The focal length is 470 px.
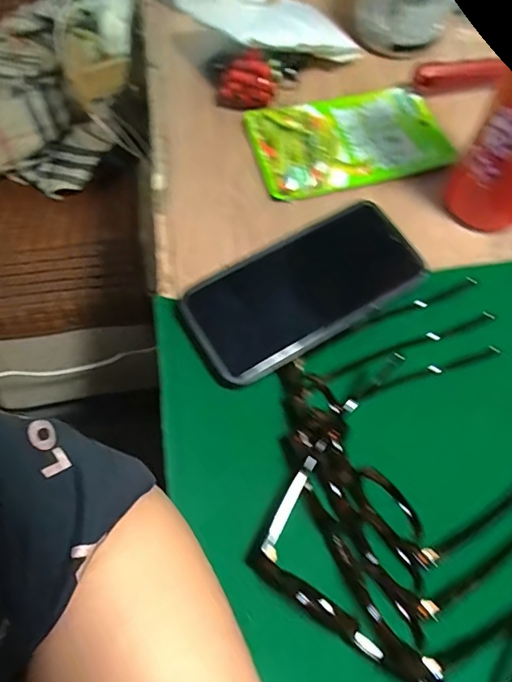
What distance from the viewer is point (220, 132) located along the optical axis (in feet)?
1.34

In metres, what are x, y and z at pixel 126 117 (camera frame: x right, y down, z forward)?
(-0.232, -0.402, 0.844)

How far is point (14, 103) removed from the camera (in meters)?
0.84

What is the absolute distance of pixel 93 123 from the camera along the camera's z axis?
852 mm

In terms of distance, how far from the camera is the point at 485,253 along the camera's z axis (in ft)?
1.18

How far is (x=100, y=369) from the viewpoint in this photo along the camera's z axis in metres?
0.91

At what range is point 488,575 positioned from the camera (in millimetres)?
256

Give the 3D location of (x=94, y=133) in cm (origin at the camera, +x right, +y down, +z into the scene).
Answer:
(-29.5, -38.0, 85.8)

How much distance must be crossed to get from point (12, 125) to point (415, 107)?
770 millimetres

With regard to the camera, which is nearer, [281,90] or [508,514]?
[508,514]

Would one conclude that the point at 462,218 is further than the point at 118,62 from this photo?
No

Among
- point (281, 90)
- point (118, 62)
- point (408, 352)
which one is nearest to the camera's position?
point (408, 352)

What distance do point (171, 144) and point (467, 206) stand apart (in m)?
0.25

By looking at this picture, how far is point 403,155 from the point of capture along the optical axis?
1.299 ft

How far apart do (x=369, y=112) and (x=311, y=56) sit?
0.08m

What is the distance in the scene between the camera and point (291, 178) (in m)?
0.38

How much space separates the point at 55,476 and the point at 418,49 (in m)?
0.50

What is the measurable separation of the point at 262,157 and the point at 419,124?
0.14 metres

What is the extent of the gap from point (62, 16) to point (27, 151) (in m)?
0.28

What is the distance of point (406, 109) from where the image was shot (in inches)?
16.46

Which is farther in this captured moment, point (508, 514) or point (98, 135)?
point (98, 135)

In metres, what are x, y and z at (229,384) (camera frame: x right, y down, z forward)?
(-0.017, 0.028, 0.302)

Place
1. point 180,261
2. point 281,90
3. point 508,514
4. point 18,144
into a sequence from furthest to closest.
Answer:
point 18,144 → point 281,90 → point 180,261 → point 508,514
